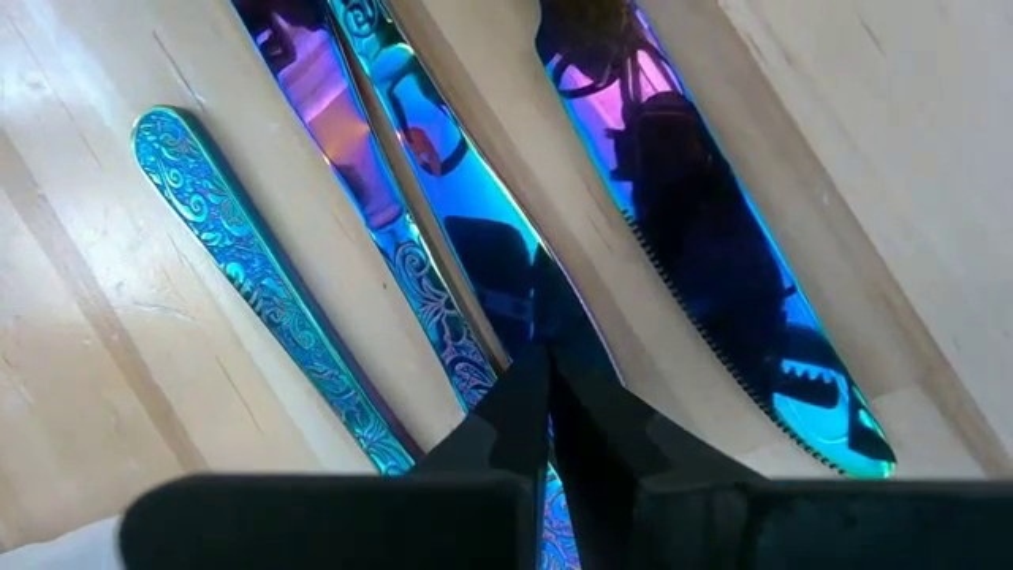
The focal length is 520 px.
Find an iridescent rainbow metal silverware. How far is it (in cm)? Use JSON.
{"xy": [681, 198], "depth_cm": 8.6}
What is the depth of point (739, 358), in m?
0.088
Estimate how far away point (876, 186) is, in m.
0.081
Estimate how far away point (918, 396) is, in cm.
8.5
